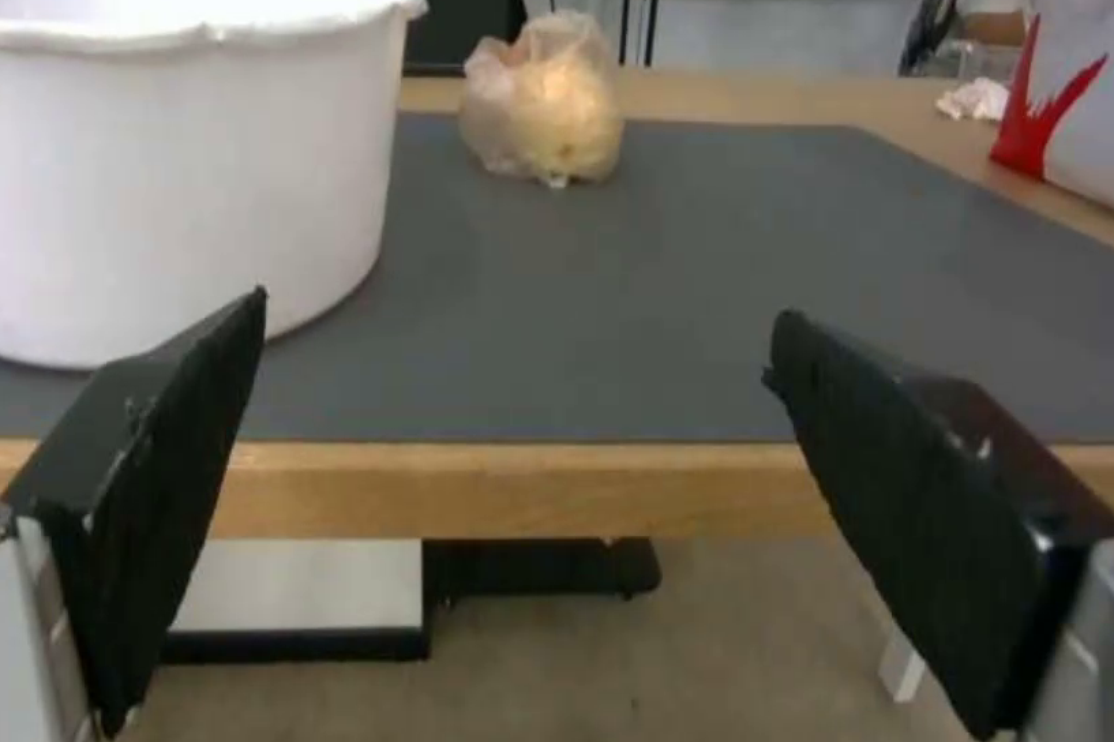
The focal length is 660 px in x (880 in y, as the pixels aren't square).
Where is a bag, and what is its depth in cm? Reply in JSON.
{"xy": [542, 119], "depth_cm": 39.5}
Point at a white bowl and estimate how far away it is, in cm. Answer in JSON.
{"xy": [109, 146], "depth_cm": 19.3}
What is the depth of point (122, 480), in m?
0.083
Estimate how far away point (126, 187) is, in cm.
19.9
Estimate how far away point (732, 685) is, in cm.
112.2
